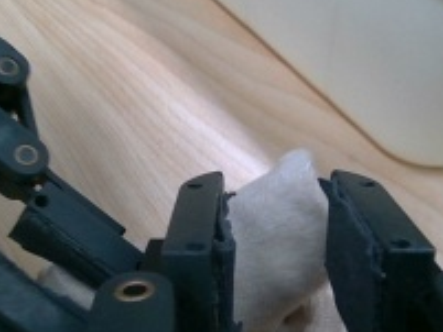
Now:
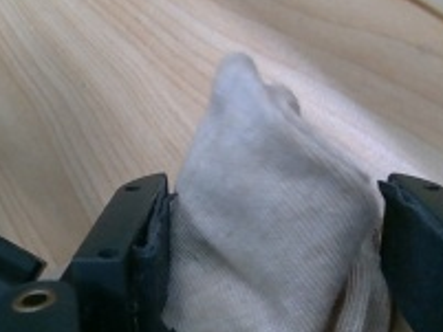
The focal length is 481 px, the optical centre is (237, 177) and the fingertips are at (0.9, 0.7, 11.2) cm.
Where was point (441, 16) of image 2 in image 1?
[366, 135]
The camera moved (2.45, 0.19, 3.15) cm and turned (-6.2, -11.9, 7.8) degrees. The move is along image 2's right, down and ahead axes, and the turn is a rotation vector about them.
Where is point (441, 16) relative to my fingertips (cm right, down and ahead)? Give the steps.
In image 1: (366, 135)
Lens distortion: small
Corrected for the turn = (366, 135) rotated by (6.2, 11.9, -7.8) degrees = (473, 50)
Disparity in y = 50 - 16 = 34 px
Pixels from centre = 50 - 177 = -127 px
Depth = (focal length * move down - pixels from centre * move ahead) / disparity = (481 * 0.19 - (-127) * 3.15) / 34 = (91.39 - (-400.05)) / 34 = 491.44 / 34 = 14.5 cm
Right of the camera = (x - centre x) * depth / focal length = (441 - 237) * 14.5 / 481 = 6.1 cm
Down from the camera = (y - centre y) * depth / focal length = (16 - 177) * 14.5 / 481 = -4.9 cm
From the fingertips = (right, down, depth) - fingertips = (6.1, -4.9, 14.5) - (0.9, 0.7, 11.2) = (5.2, -5.6, 3.3) cm
Between the fingers? no
